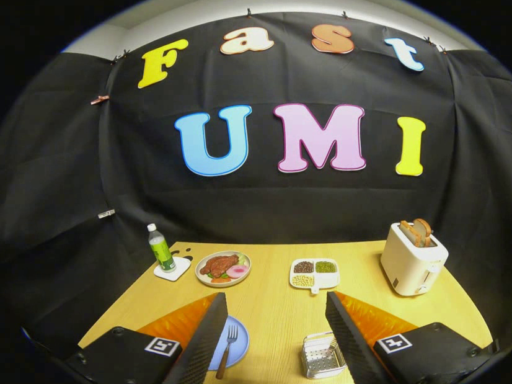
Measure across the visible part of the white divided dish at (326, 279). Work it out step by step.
True size ≈ 15.6 cm
Opposite edges: (289, 276), (339, 276)
Size in pixels = 339 - 289 = 50 px
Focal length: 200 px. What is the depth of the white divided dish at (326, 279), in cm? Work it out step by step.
Depth = focal length × true size / size in pixels = 200 × 15.6 / 50 = 62.4 cm
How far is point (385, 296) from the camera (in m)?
0.472
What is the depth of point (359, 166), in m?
0.693
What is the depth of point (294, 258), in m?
0.740
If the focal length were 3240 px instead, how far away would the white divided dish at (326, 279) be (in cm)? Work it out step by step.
Depth = focal length × true size / size in pixels = 3240 × 15.6 / 50 = 1010.9 cm
